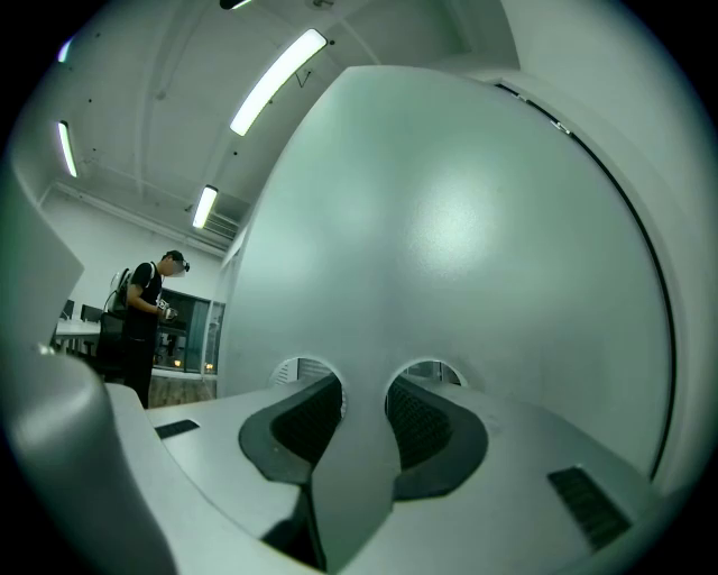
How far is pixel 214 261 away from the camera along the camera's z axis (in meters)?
3.29

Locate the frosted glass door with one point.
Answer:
(449, 225)

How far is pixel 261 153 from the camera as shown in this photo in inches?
79.08
